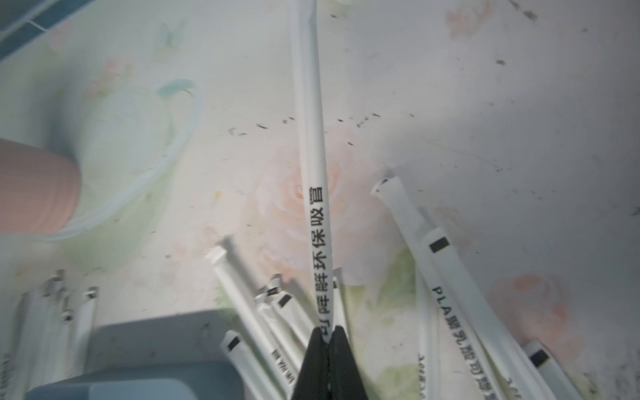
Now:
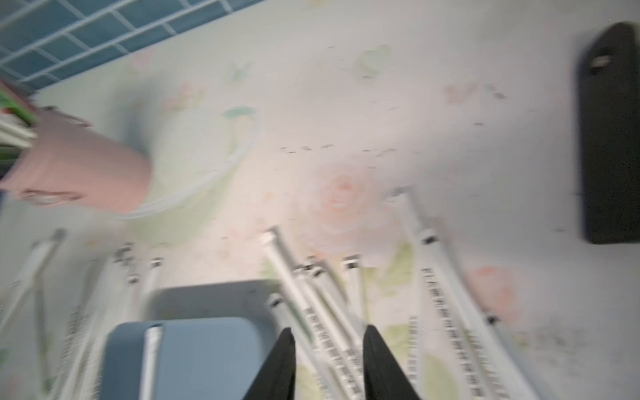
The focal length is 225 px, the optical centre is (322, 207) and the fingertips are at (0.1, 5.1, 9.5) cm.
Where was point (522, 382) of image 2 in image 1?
out of view
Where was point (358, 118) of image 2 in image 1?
[326, 77]
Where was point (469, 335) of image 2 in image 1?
[508, 387]
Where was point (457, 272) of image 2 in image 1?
[482, 290]
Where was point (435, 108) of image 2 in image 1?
[433, 48]
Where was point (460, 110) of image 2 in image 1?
[470, 45]
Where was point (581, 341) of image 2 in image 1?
out of view
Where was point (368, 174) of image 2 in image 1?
[346, 154]
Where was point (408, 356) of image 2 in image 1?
out of view
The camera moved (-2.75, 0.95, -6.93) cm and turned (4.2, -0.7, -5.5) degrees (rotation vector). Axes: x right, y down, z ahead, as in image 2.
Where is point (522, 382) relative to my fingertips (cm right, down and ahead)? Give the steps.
In image 1: out of view, so can't triangulate
Estimated depth ≈ 17.0 cm
Right of the camera ≈ 15.1 cm
Down from the camera ≈ 12.4 cm
From the fingertips = (right, down, depth) - fingertips = (15.1, 12.4, 17.0) - (0.1, 5.1, 9.5) = (15.0, 7.3, 7.5) cm
Between the fingers? no
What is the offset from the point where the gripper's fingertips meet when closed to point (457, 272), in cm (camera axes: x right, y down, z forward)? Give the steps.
In image 1: (482, 290)
Lens distortion: small
With the camera's turn undone = (482, 290) rotated by (-4.2, 0.7, 5.5) degrees = (482, 326)
Shift in y = 326 - 272 = 54 px
Pixels from centre = 326 - 207 = 119 px
Depth = (focal length · move down - pixels from centre · move ahead) / shift = (225 · 0.95 - 119 · (-6.93)) / 54 = (213.75 - (-824.67)) / 54 = 1038.42 / 54 = 19.2 cm
Right of the camera ≈ 11.5 cm
Down from the camera ≈ 5.2 cm
From the fingertips = (right, down, depth) - fingertips = (11.5, 5.2, 19.2) - (0.1, 5.1, 9.5) = (11.4, 0.1, 9.7) cm
Between the fingers? no
